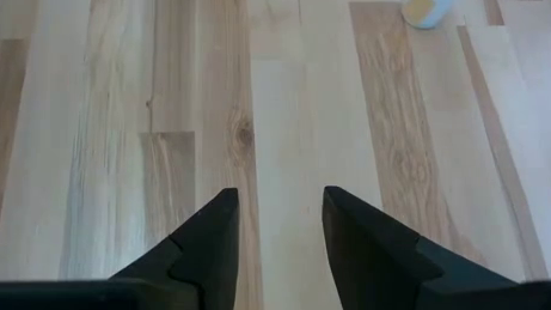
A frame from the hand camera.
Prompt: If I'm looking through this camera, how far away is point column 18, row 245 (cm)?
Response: 24.3 cm

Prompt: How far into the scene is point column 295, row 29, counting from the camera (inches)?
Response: 12.7 in

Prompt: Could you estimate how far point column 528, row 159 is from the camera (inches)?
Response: 12.1 in

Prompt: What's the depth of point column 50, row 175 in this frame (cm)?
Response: 26.0 cm

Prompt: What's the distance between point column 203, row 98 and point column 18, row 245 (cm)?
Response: 16.1 cm

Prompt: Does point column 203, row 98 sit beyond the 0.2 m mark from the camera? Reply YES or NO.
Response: YES

